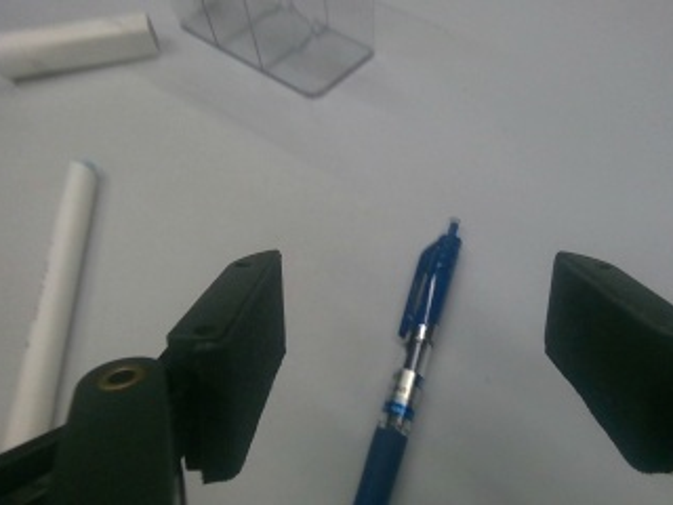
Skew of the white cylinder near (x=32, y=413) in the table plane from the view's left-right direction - 82°
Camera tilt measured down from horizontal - 57°
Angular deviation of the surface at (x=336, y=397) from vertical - 90°
